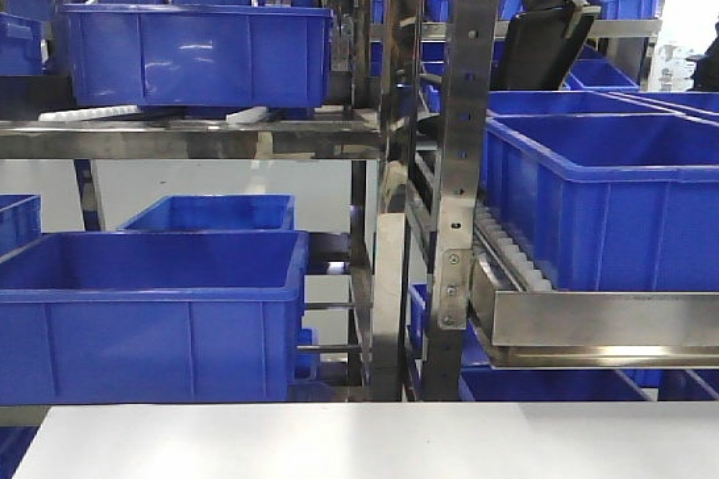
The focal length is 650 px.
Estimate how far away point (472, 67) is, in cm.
77.0
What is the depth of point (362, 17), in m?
1.39
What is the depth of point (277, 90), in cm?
116.7
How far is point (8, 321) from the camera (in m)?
0.89
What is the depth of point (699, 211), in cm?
74.3
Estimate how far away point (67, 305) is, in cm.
88.7
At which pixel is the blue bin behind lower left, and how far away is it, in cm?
(206, 211), 161.5 cm
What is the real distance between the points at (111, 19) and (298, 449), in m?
0.82
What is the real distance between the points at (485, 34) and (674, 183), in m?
0.27
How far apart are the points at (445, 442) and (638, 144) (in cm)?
69.6
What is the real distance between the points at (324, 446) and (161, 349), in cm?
27.7
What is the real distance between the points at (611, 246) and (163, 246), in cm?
77.9
